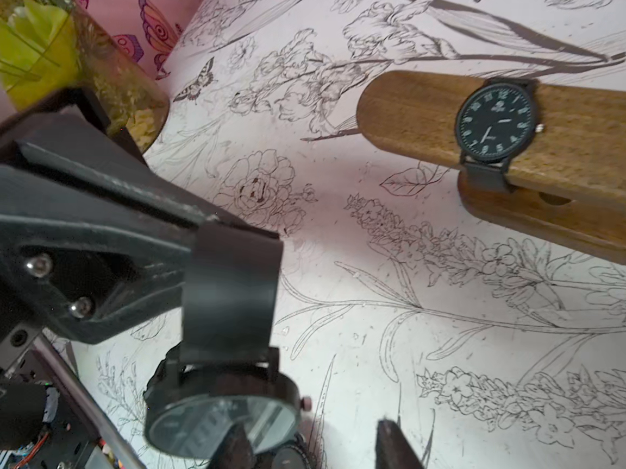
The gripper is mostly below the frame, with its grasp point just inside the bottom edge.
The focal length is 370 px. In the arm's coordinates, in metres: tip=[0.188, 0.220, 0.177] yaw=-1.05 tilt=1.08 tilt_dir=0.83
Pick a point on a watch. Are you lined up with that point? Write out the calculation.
Watch: at (216, 407)
Where the gripper would land if it went straight down: (450, 458)
Offset right in the image ≈ -0.010 m
Offset up in the image ≈ 0.006 m
Image right, in the arm's axes = (cos(yaw), sin(yaw)) = (cos(-1.05), sin(-1.05)) = (0.498, -0.867)
Image up, in the arm's axes = (-sin(yaw), cos(yaw)) = (0.867, 0.498)
Move = offset right × image right + offset up × image up = -0.010 × (0.498, -0.867) + 0.006 × (0.867, 0.498) = (0.000, 0.012) m
Goal = tip + move = (0.188, 0.220) + (0.000, 0.012) = (0.188, 0.232) m
Length of the move = √(0.000² + 0.012²) = 0.012 m
Lined up (within 0.02 m)? 0.012 < 0.02, so yes
